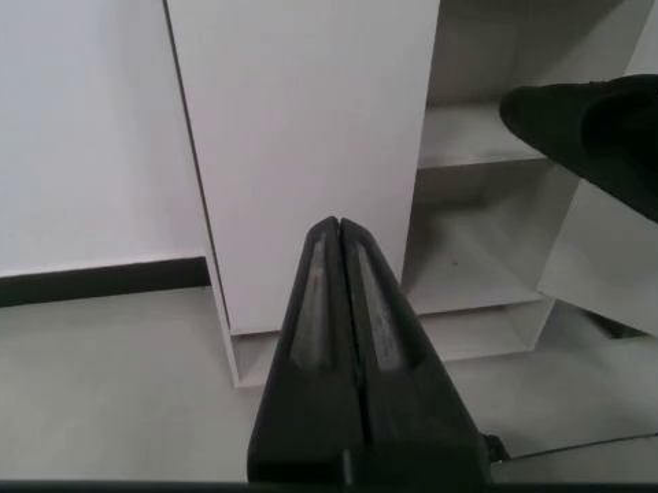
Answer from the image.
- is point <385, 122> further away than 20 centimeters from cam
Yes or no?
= Yes
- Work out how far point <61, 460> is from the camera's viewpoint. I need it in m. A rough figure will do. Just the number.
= 0.46
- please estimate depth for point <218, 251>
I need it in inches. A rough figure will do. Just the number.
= 17
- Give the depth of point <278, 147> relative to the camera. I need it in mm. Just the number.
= 374
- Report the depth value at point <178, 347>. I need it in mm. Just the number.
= 569
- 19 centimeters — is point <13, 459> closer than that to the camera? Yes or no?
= No
